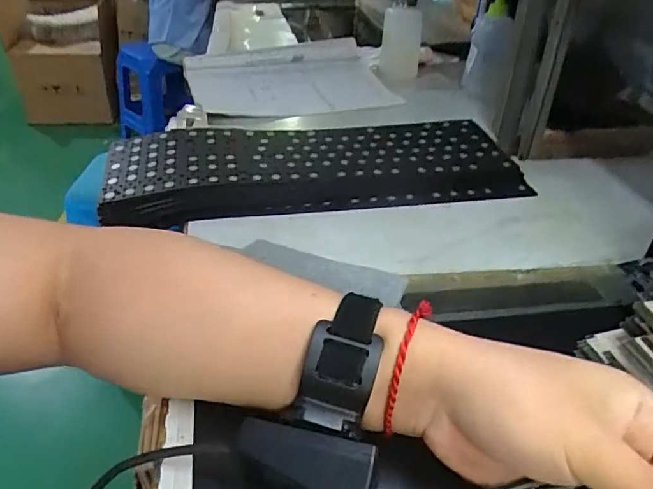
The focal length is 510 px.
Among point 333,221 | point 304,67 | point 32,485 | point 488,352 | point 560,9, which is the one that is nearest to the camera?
point 488,352

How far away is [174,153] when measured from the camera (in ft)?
1.693

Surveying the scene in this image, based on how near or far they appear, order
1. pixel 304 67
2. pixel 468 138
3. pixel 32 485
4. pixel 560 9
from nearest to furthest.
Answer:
pixel 560 9, pixel 468 138, pixel 304 67, pixel 32 485

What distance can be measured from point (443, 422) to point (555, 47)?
1.498ft

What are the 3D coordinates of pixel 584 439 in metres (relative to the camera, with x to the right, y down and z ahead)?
(0.105, 0.080, 0.213)

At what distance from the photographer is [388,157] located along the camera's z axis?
0.568m

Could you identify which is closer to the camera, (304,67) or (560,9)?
(560,9)

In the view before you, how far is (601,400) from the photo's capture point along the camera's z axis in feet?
0.747

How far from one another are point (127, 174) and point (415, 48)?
1.920 feet

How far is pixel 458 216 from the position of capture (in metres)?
0.508

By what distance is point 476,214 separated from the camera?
514 mm

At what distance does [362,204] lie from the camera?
0.509m

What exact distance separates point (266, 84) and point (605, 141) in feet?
1.698

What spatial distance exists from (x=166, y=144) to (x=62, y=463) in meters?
0.913

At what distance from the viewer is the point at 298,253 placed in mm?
427

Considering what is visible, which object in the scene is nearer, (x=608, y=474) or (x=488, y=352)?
(x=608, y=474)

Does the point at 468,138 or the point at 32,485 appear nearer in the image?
the point at 468,138

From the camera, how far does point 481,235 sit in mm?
484

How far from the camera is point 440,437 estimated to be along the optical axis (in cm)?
25.0

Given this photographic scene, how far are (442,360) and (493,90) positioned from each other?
23.04 inches

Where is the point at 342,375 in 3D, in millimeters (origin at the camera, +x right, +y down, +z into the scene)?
(8, 65, 249)

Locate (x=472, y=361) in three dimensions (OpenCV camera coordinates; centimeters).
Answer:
(6.9, 5.6, 24.5)

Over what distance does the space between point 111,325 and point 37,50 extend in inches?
100.61
